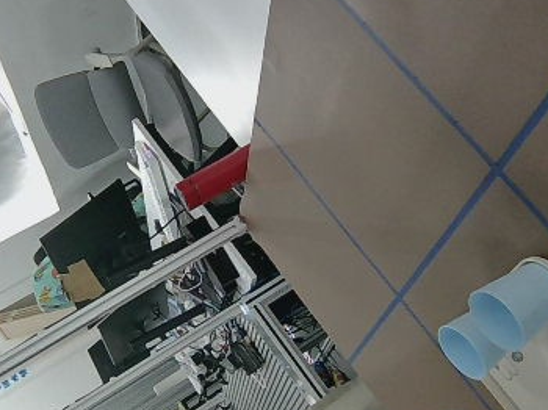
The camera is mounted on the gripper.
Q: How long is the blue cup at (514,307) please? Answer in a sentence.
A: Physically, the blue cup at (514,307) is about 9.7 cm in length.
Q: Any idea how wide the blue cup at (514,307) is? Answer in a sentence.
A: The real width of the blue cup at (514,307) is roughly 6.8 cm.
Q: So how far away from us is the blue cup at (514,307) in this picture? Answer in a sentence.
A: The camera depth at the blue cup at (514,307) is 74.6 cm.
